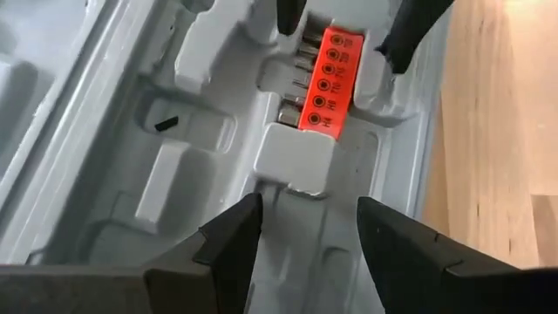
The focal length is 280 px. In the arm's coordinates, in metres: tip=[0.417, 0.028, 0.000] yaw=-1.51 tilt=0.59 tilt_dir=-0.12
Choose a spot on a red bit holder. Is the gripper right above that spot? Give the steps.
Red bit holder: pixel (336, 68)
Where the gripper would land: (307, 208)
Offset right in the picture: about 0.010 m
Offset up in the picture: about 0.054 m
Picture right, in the arm's axes = (cos(yaw), sin(yaw)) = (cos(-1.51), sin(-1.51)) = (0.061, -0.998)
Picture up, in the arm's axes = (-sin(yaw), cos(yaw)) = (0.998, 0.061)
Move = offset right * picture right + offset up * picture up = 0.010 * (0.061, -0.998) + 0.054 * (0.998, 0.061) = (0.055, -0.007) m
Target = tip + move = (0.417, 0.028) + (0.055, -0.007) = (0.472, 0.021) m
Length of the move = sqrt(0.055^2 + (-0.007)^2) = 0.055 m
Lined up (within 0.02 m)? 0.055 >= 0.02, so no
